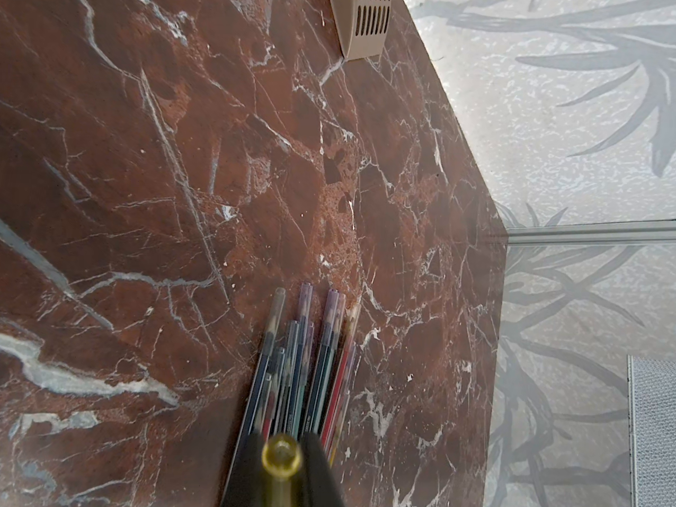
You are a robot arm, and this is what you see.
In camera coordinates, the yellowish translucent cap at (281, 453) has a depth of 8.0 centimeters.
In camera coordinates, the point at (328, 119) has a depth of 32.7 centimeters.
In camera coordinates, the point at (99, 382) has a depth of 16.4 centimeters.
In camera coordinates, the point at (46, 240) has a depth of 14.4 centimeters.
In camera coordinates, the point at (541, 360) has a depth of 83.8 centimeters.
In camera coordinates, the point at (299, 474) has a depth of 7.7 centimeters.
